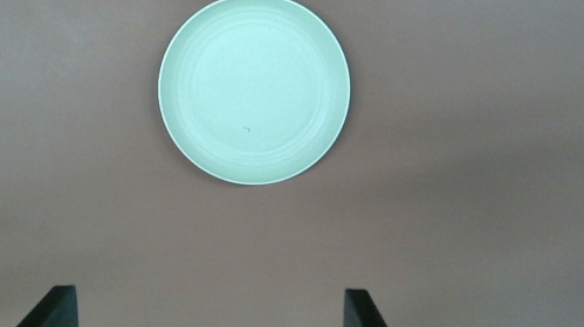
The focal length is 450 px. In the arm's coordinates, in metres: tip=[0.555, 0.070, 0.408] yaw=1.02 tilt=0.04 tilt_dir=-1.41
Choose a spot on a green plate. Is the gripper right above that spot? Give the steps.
Green plate: pixel (254, 74)
Where the gripper would land: (243, 135)
Error right in the picture: about 0.014 m
Error up in the picture: about 0.076 m
Picture right, in the arm's axes = (cos(yaw), sin(yaw)) = (cos(1.02), sin(1.02)) = (0.523, 0.852)
Picture up, in the arm's axes = (-sin(yaw), cos(yaw)) = (-0.852, 0.523)
Move = error right * picture right + error up * picture up = 0.014 * (0.523, 0.852) + 0.076 * (-0.852, 0.523) = (-0.057, 0.052) m
New position = tip + move = (0.555, 0.070) + (-0.057, 0.052) = (0.498, 0.122) m
Distance to move = sqrt((-0.057)^2 + 0.052^2) = 0.077 m
Lined up (within 0.02 m)? 0.077 >= 0.02, so no
